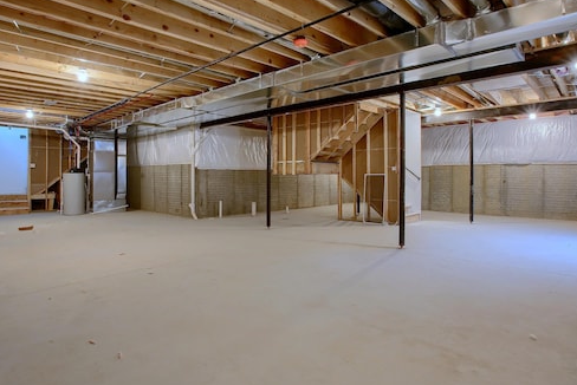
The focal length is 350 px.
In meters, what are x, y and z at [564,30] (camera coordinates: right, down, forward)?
(2.15, -1.26, 2.56)

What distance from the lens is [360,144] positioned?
7257 millimetres

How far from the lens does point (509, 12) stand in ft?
8.49

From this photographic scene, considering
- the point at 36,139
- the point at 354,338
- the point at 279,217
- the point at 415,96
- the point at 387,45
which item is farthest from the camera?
the point at 36,139

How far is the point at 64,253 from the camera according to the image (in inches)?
180

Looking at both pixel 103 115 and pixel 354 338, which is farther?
pixel 103 115

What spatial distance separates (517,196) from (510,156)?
0.96 metres

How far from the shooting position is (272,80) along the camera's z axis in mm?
4499

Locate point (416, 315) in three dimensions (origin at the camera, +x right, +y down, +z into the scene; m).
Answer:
(0.91, 0.87, 2.45)

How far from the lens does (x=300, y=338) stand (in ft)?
7.03

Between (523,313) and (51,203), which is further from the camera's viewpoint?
(51,203)

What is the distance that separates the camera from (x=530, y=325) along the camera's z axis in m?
2.27

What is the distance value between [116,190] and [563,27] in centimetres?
1013

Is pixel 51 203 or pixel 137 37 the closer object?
pixel 137 37

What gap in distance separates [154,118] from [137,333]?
19.1 ft

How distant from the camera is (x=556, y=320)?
2341mm

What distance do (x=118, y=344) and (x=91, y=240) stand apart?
3.88 m

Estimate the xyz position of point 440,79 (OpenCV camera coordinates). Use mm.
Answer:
(1859, -1381, 4109)

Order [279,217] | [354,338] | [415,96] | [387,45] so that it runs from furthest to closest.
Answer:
[279,217]
[415,96]
[387,45]
[354,338]

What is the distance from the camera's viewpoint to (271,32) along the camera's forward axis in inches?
134

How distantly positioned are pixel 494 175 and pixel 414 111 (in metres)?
2.94

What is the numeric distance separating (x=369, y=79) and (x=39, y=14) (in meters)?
3.52

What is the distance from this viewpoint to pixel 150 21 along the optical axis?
3.31 meters
